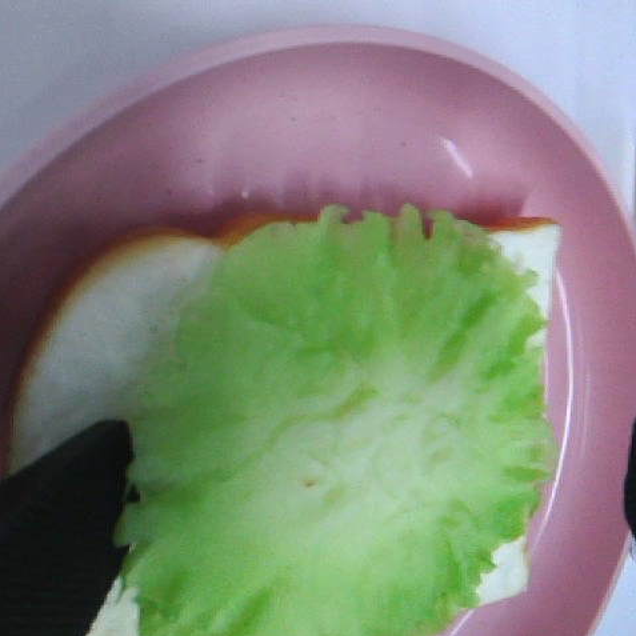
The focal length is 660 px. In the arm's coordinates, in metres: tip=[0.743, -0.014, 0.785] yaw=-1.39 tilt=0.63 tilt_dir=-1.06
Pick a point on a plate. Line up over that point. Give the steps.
Plate: at (356, 107)
Spot straight below the gripper: (315, 422)
Error right in the picture ≈ 0.020 m
Error up in the picture ≈ 0.067 m
Picture right, in the arm's axes = (cos(yaw), sin(yaw)) = (cos(-1.39), sin(-1.39)) = (0.180, -0.984)
Picture up, in the arm's axes = (-sin(yaw), cos(yaw)) = (0.984, 0.180)
Move = error right * picture right + error up * picture up = 0.020 * (0.180, -0.984) + 0.067 * (0.984, 0.180) = (0.070, -0.008) m
New position = tip + move = (0.743, -0.014) + (0.070, -0.008) = (0.813, -0.022) m
Distance to move = sqrt(0.070^2 + (-0.008)^2) = 0.070 m
Lined up already (within 0.02 m)? 0.070 >= 0.02, so no
